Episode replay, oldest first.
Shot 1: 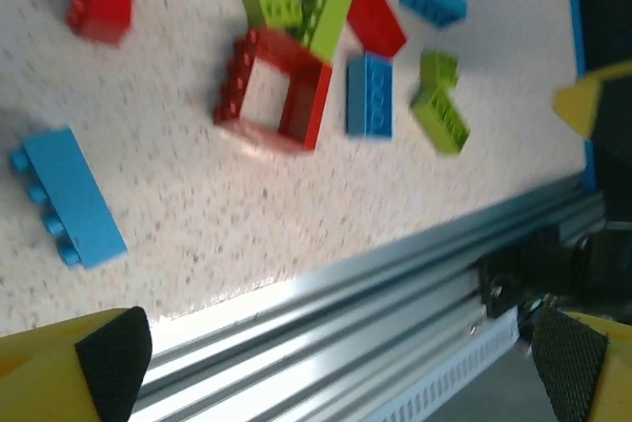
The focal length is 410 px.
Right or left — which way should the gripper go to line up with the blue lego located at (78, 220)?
Left
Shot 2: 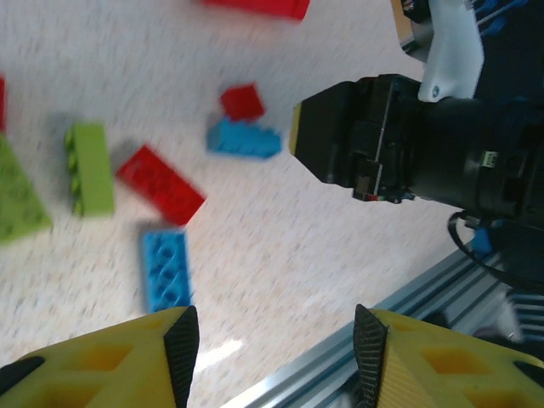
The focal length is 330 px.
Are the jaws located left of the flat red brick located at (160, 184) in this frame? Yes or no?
No
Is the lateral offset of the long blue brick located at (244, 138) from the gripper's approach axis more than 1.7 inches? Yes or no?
No
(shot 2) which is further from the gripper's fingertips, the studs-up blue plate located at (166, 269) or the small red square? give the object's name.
The small red square
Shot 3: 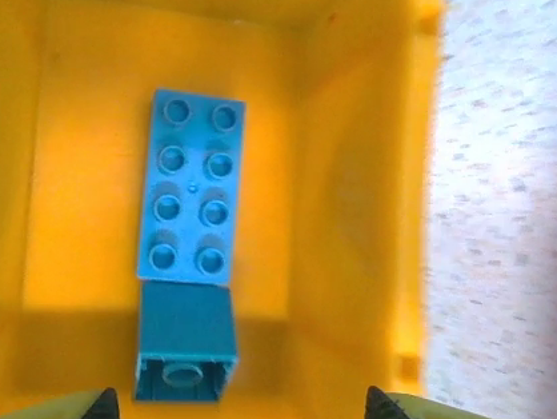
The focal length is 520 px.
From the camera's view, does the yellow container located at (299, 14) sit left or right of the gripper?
Right
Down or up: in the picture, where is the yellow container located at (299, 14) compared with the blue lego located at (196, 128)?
Up
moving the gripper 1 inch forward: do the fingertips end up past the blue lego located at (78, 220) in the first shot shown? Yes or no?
No
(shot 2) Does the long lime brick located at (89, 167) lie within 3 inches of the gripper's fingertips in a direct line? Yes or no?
No
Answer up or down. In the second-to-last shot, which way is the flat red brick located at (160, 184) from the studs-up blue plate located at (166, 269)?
Up
